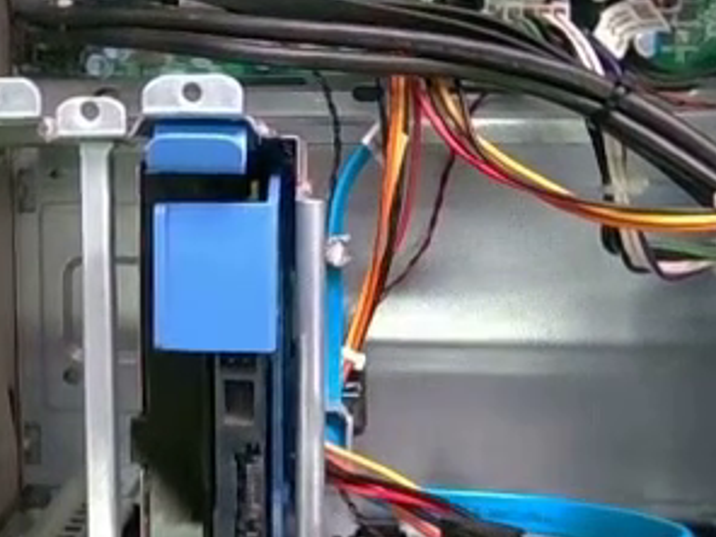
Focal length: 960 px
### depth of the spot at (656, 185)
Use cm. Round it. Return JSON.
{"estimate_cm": 27}

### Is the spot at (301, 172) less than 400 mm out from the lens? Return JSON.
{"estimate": true}

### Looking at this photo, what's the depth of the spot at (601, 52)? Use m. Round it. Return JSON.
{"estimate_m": 0.27}

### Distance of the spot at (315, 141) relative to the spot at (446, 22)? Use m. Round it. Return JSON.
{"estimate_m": 0.08}

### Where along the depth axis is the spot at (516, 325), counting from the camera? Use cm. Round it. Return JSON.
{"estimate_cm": 33}

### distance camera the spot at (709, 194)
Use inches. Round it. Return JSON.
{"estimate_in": 9}

